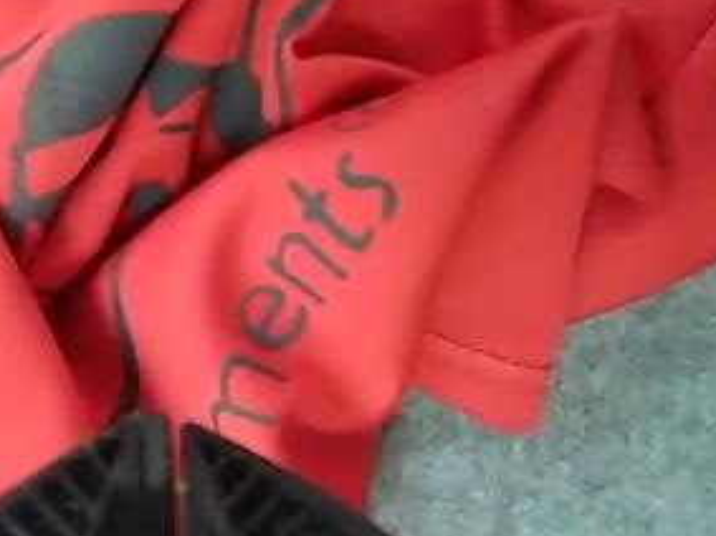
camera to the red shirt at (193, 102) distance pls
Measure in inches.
about 7.9in

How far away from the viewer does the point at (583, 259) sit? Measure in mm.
about 188mm

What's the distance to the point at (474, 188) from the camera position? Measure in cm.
about 17.7cm

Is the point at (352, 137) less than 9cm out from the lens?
no

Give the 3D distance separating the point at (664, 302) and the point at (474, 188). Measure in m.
about 0.066m

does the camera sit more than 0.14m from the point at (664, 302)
yes

